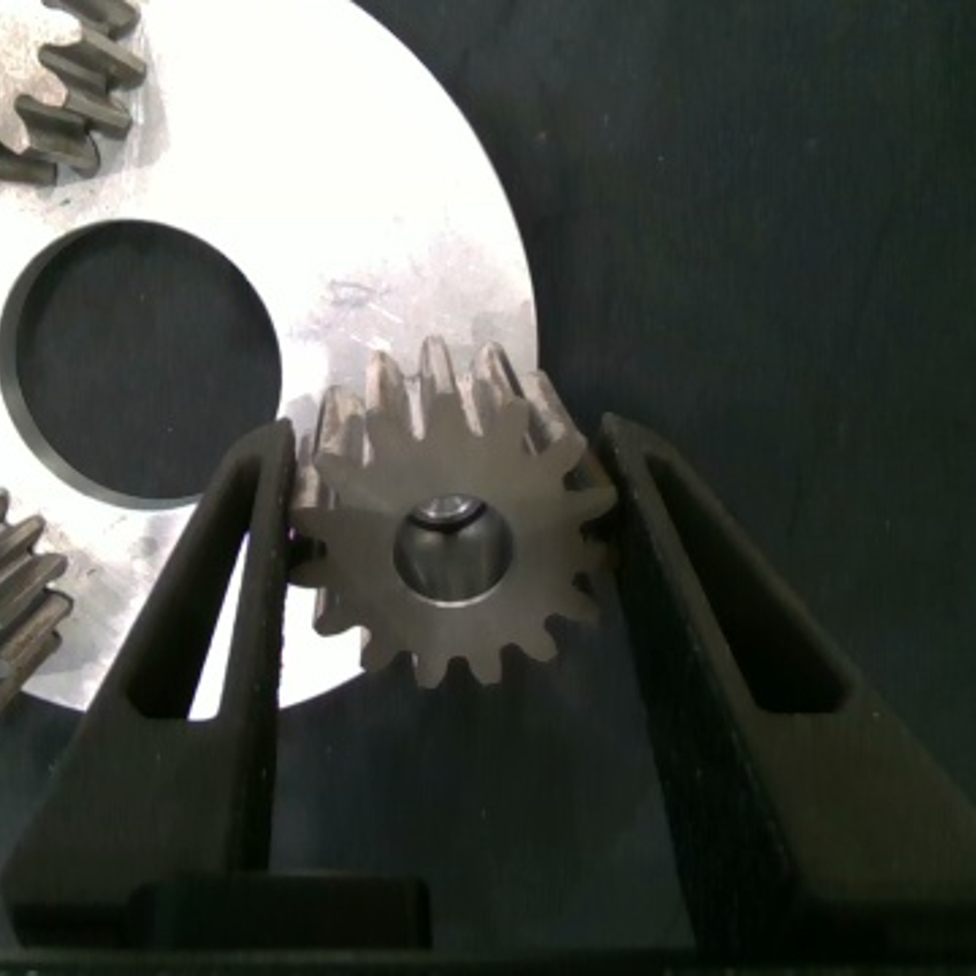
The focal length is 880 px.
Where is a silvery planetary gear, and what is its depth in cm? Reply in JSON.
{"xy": [454, 486], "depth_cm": 10.6}
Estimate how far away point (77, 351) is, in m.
0.158
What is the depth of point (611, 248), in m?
0.147
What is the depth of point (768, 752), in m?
0.072
